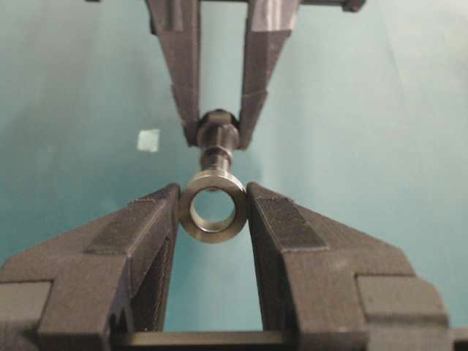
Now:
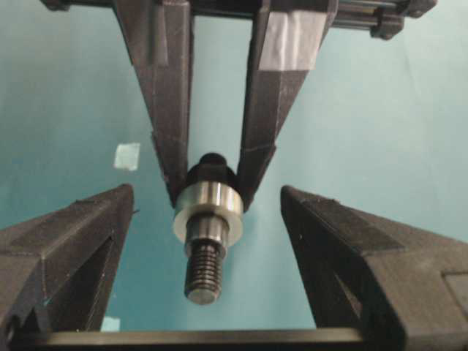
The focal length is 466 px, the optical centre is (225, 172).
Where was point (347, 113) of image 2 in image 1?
[335, 94]
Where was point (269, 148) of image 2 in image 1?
[261, 93]
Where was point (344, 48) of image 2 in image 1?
[330, 42]
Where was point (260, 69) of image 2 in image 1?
[252, 30]
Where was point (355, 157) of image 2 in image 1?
[343, 129]
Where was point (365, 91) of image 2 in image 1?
[350, 75]
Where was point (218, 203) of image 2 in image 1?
moved
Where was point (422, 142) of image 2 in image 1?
[402, 116]
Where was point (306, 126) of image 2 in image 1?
[299, 104]
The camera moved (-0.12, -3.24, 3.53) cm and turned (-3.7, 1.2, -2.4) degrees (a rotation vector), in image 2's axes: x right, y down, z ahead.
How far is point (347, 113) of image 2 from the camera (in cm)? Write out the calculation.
Match in image 1: (335, 94)
Lens distortion: small
Corrected for the turn = (335, 94) rotated by (3.7, -1.2, 2.4) degrees = (330, 68)
Disparity in y = 68 - 113 = -45 px
Pixels from centre = 68 - 172 = -104 px
Depth = (focal length * move down - pixels from centre * move ahead) / disparity = (466 * (-3.24) - (-104) * 3.53) / (-45) = (-1509.84 - (-367.12)) / (-45) = -1142.72 / (-45) = 25.4 cm
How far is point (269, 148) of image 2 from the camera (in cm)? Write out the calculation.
Match in image 1: (261, 93)
Lens distortion: small
Corrected for the turn = (261, 93) rotated by (3.7, -1.2, 2.4) degrees = (256, 63)
Disparity in y = 63 - 148 = -85 px
Pixels from centre = 63 - 172 = -109 px
Depth = (focal length * move down - pixels from centre * move ahead) / disparity = (466 * (-3.24) - (-109) * 3.53) / (-85) = (-1509.84 - (-384.77)) / (-85) = -1125.07 / (-85) = 13.2 cm
